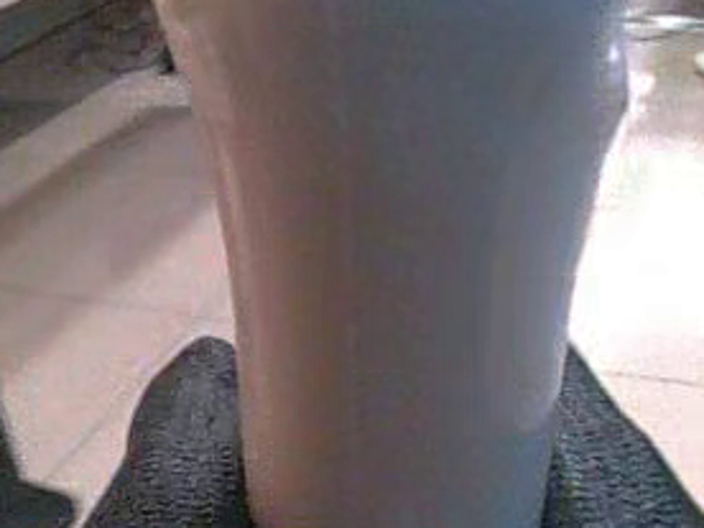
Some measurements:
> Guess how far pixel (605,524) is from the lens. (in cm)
6.5 centimetres
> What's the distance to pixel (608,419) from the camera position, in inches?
2.9 inches
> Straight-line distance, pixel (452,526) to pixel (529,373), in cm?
1.1 centimetres
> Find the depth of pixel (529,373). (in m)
0.058 metres
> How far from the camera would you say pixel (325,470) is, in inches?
2.4 inches
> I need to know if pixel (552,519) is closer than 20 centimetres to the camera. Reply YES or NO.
YES
